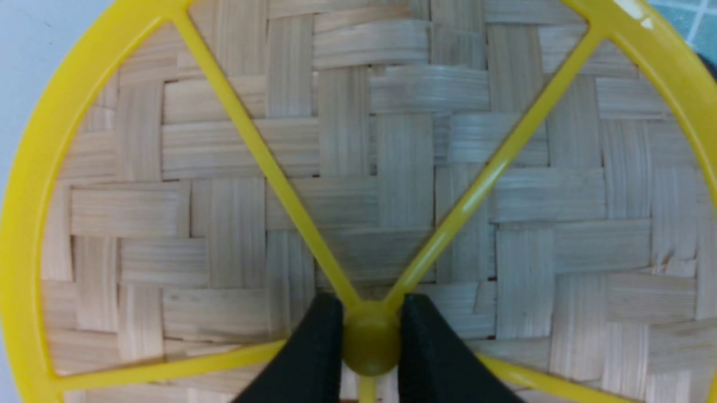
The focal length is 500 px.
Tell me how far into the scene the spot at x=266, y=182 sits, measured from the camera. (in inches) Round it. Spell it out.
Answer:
five inches
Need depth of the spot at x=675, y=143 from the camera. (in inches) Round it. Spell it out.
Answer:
five inches
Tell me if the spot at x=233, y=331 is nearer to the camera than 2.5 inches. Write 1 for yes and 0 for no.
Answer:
0
